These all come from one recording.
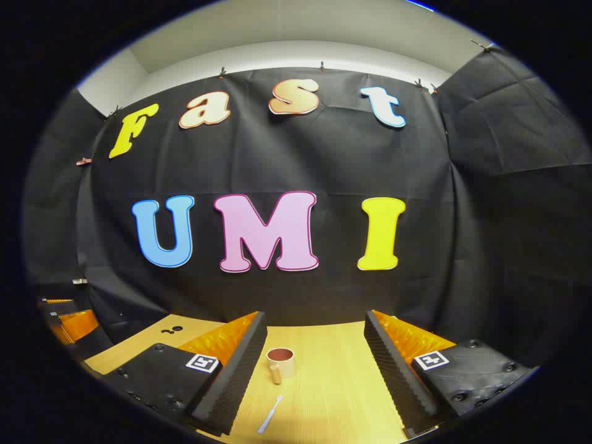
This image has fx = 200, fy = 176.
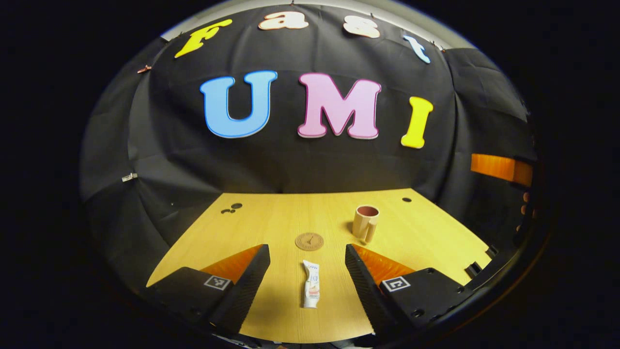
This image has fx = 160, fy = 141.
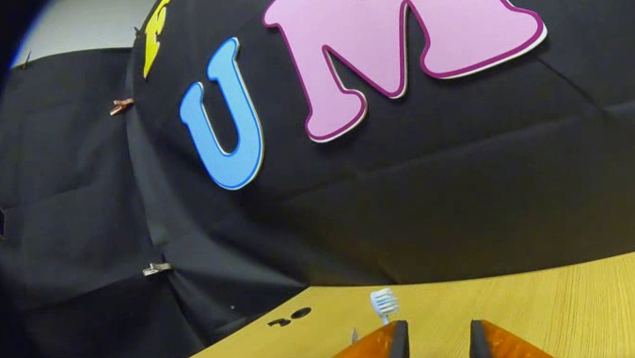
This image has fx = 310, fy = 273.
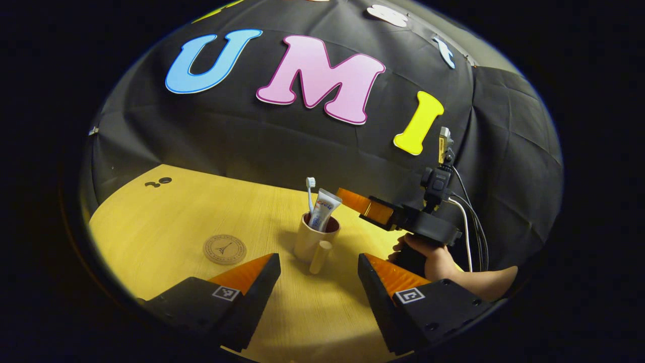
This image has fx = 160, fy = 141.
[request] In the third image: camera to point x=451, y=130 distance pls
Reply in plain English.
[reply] In camera coordinates, point x=451, y=130 has a depth of 32.5 cm.
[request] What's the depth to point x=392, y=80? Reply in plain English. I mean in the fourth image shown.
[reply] From the lens, point x=392, y=80 is about 41.3 cm away.
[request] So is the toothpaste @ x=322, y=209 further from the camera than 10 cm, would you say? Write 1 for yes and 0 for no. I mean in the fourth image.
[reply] 1
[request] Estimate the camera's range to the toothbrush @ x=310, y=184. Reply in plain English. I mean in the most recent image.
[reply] Looking through the camera, the toothbrush @ x=310, y=184 is about 31.8 cm away.
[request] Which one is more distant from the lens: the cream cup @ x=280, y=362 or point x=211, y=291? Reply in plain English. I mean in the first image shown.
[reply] Of the pair the cream cup @ x=280, y=362 and point x=211, y=291, the one farther out is point x=211, y=291.
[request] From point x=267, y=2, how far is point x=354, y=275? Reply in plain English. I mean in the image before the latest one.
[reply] The direct distance between point x=267, y=2 and point x=354, y=275 works out to 61.6 cm.
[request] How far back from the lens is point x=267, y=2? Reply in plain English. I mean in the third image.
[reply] Point x=267, y=2 appears at a camera distance of 44.7 cm.
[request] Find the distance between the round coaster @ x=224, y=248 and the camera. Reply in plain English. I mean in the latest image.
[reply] Along the camera's viewing axis, the round coaster @ x=224, y=248 is 25.2 cm out.
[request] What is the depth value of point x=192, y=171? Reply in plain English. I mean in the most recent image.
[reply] The distance from the camera to point x=192, y=171 is 47.6 cm.
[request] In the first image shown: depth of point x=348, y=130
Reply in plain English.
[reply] The z-distance from the camera to point x=348, y=130 is 67.0 cm.
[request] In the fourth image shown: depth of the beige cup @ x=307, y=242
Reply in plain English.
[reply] The depth at the beige cup @ x=307, y=242 is 27.6 cm.
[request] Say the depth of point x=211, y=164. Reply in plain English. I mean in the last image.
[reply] The picture puts point x=211, y=164 at a depth of 48.0 cm.
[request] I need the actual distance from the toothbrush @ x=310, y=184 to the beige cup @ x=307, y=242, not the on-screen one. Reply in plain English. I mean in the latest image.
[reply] The actual distance between the toothbrush @ x=310, y=184 and the beige cup @ x=307, y=242 is close to 12.6 cm.
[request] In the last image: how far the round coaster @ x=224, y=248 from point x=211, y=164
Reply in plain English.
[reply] The straight-line distance between the round coaster @ x=224, y=248 and point x=211, y=164 is 38.4 cm.
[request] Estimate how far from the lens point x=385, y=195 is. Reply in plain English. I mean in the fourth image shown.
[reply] From the lens, point x=385, y=195 is about 69.0 cm away.
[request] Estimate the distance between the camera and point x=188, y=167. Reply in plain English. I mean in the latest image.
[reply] Looking through the camera, point x=188, y=167 is about 45.9 cm away.
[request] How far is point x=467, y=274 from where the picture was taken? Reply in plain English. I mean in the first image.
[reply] Measured from the camera, point x=467, y=274 is 55.7 cm away.
